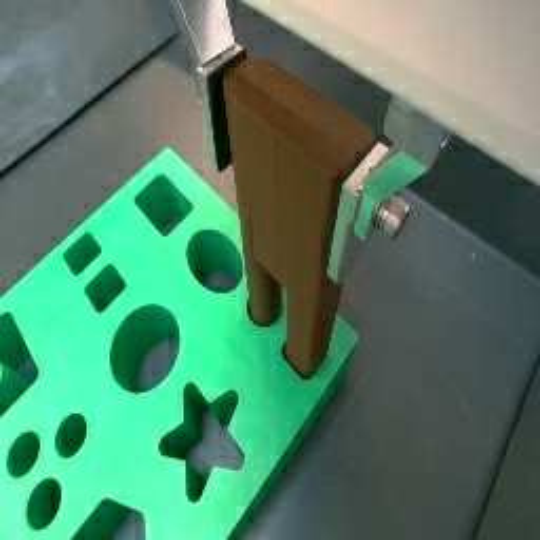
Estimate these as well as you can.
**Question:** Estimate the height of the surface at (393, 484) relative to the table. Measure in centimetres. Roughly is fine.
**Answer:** about 0 cm

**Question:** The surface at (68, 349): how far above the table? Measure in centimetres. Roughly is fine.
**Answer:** about 5 cm

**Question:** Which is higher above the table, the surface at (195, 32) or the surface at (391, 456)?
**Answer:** the surface at (195, 32)

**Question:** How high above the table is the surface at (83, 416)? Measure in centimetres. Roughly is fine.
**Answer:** about 5 cm

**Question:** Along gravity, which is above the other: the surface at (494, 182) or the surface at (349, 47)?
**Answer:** the surface at (349, 47)

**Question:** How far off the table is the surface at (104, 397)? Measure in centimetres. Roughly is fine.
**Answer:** about 5 cm

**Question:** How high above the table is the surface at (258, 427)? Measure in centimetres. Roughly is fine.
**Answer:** about 5 cm

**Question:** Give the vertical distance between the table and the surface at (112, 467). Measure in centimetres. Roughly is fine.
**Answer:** about 5 cm

